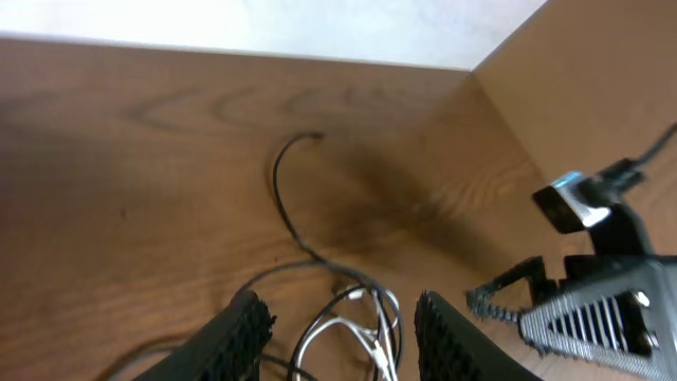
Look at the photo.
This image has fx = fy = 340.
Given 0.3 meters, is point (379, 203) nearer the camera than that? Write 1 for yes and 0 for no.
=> 0
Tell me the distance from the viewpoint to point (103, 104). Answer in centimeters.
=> Roughly 36 centimeters
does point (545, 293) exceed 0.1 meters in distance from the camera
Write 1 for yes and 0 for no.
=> 1
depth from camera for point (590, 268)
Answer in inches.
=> Roughly 10 inches
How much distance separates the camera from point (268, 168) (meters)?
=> Roughly 0.43 meters
